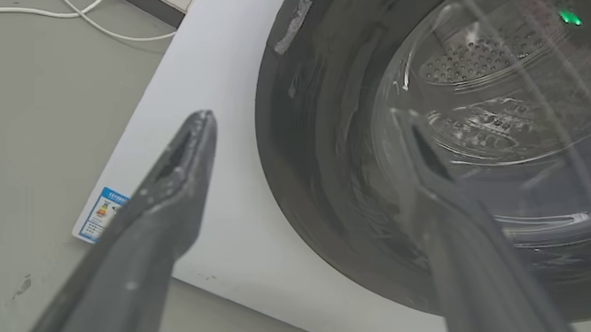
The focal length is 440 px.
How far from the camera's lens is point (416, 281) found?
474mm

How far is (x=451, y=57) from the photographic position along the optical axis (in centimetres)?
36.9

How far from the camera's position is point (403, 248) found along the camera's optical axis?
455 mm

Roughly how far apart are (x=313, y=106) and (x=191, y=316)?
1.314ft

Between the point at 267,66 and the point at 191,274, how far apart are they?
37.6 cm

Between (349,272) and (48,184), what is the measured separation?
1.464 ft

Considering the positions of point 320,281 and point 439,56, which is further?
point 320,281

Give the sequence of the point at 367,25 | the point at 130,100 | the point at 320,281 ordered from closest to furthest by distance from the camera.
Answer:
the point at 367,25 → the point at 320,281 → the point at 130,100

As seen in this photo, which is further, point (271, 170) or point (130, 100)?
point (130, 100)

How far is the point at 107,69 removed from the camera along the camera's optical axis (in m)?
0.837

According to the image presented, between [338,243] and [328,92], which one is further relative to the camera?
[338,243]

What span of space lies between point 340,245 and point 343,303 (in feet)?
0.625

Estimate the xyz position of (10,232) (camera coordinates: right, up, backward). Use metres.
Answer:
(-0.360, -0.083, -0.576)

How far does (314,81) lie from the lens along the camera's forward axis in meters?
0.337

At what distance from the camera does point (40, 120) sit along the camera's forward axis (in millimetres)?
692

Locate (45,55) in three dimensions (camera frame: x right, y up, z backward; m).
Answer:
(-0.452, 0.199, -0.776)

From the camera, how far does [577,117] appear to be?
0.412 metres

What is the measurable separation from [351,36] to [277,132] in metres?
0.104

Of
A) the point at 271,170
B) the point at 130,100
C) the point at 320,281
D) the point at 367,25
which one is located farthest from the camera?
the point at 130,100

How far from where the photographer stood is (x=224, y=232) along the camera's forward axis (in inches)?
20.94

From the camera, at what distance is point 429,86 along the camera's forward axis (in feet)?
1.294

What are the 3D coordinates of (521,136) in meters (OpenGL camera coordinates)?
(0.233, 0.029, -0.439)

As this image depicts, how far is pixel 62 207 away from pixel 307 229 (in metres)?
0.382
